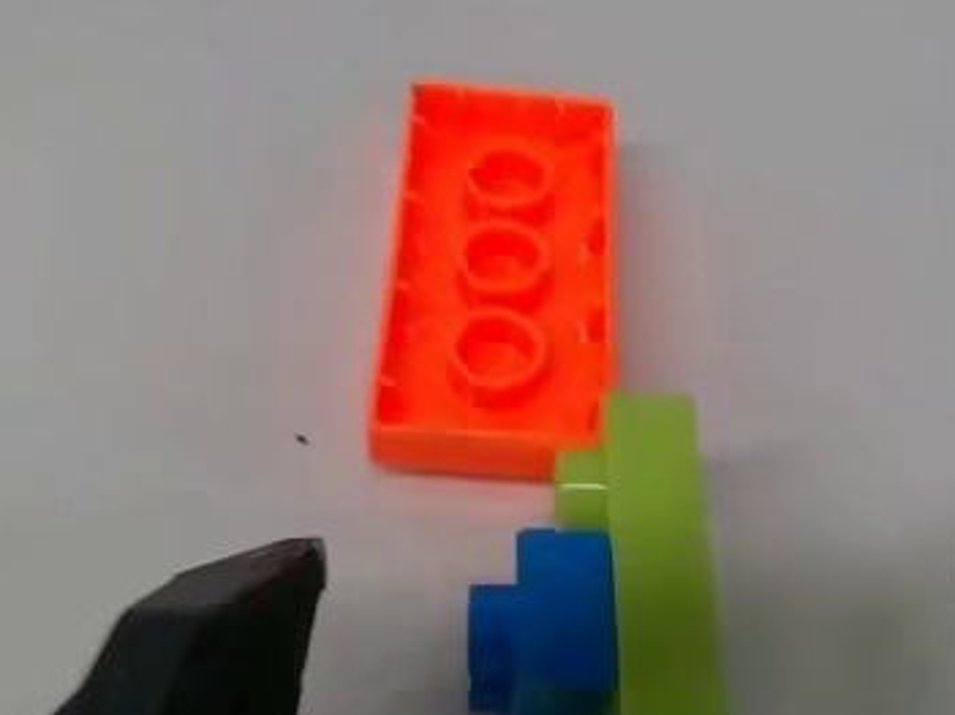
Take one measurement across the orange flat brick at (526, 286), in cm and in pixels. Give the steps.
Actual size ~ 3.3 cm
Edges: (388, 272), (615, 296)
Size in the image = sqrt((615 - 388)**2 + (296 - 272)**2) = 228 px
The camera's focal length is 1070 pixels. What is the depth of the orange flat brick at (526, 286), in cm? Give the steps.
Depth = focal length * actual size / size in the image = 1070 * 3.3 / 228 = 15.5 cm
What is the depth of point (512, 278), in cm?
15.6
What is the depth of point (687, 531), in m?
0.116
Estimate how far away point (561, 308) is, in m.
0.155
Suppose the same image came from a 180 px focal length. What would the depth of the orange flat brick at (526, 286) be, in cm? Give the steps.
Depth = focal length * actual size / size in the image = 180 * 3.3 / 228 = 2.6 cm
